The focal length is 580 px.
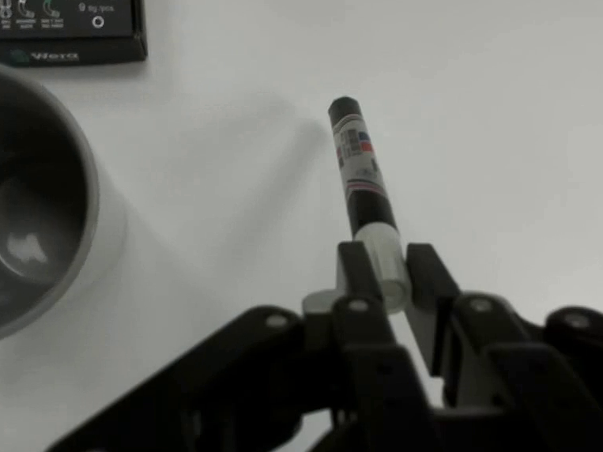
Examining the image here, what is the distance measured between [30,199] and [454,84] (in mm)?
234

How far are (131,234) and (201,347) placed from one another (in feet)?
0.643

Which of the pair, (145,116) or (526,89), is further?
(526,89)

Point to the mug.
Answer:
(107, 245)

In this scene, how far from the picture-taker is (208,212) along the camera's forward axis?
0.302 m

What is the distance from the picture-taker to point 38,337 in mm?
284

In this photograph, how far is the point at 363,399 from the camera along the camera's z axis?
91mm

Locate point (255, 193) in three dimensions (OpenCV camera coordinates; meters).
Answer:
(-0.025, -0.017, 0.307)

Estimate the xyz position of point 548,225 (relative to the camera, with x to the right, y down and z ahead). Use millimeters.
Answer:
(140, 0, 335)

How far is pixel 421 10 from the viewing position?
0.328 m

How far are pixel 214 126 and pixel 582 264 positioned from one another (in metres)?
0.222

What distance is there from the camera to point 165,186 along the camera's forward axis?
0.299 m

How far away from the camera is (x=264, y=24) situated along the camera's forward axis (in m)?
0.312

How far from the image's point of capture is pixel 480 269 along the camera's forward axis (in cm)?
32.7

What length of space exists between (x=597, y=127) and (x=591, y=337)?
0.266 m

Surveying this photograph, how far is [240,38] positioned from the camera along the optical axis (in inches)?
12.17

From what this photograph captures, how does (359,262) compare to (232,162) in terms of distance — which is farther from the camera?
(232,162)

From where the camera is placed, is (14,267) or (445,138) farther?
(445,138)
